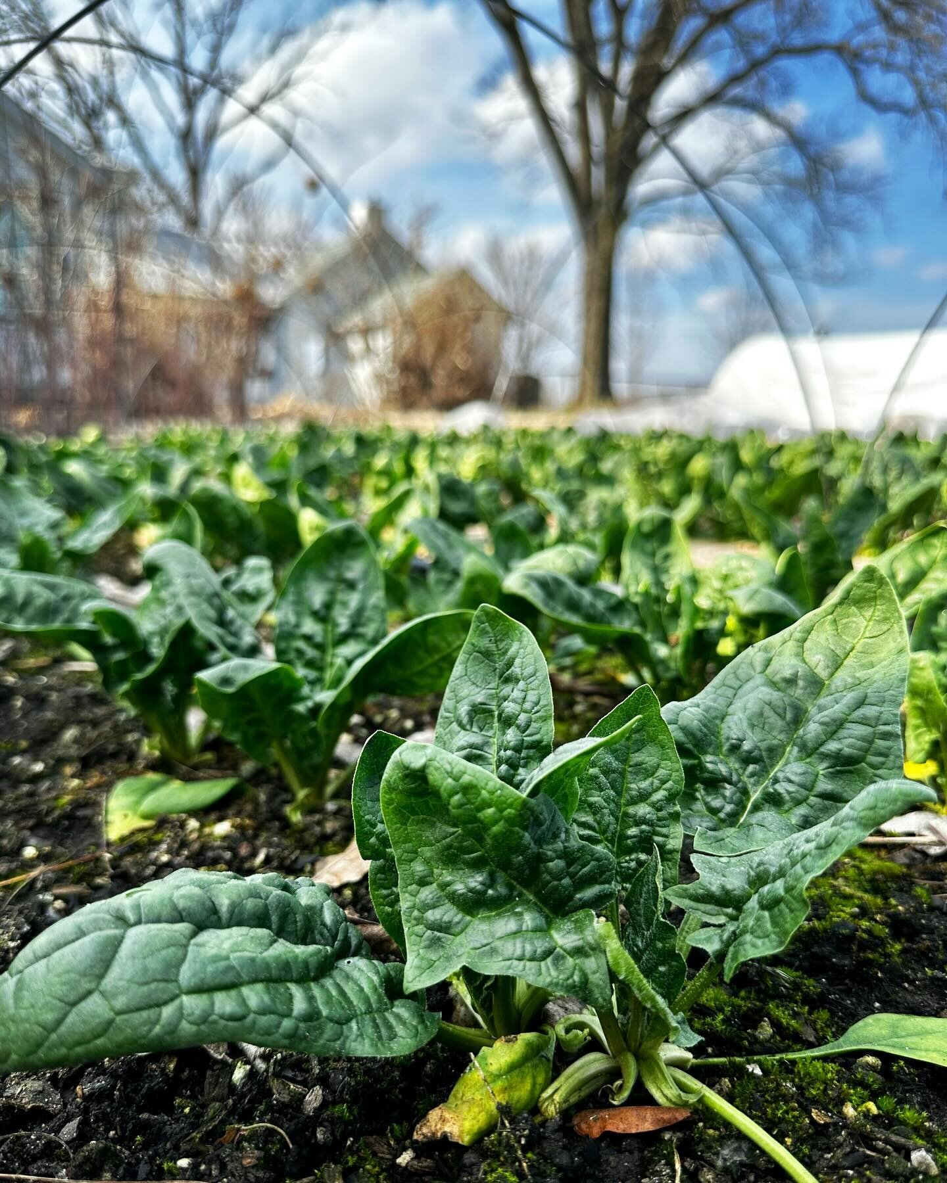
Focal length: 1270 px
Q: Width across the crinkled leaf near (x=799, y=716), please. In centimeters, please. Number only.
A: 6.6
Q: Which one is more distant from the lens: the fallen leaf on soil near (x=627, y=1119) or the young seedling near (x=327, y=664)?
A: young seedling
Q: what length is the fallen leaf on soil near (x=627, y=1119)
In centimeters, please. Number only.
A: 4.2
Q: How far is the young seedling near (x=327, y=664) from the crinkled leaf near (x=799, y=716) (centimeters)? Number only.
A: 19.0
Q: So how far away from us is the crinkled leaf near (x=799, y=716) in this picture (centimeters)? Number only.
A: 46.8
